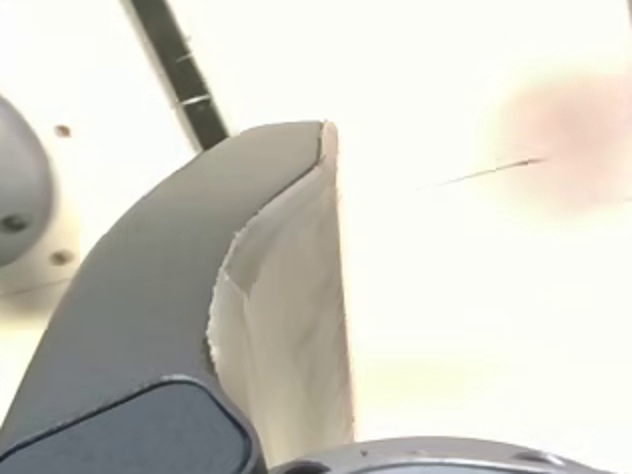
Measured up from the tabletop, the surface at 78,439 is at 258 mm.
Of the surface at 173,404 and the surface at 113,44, the surface at 113,44 is lower.
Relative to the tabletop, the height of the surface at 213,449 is 260 mm.
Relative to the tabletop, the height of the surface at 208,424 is 257 mm.
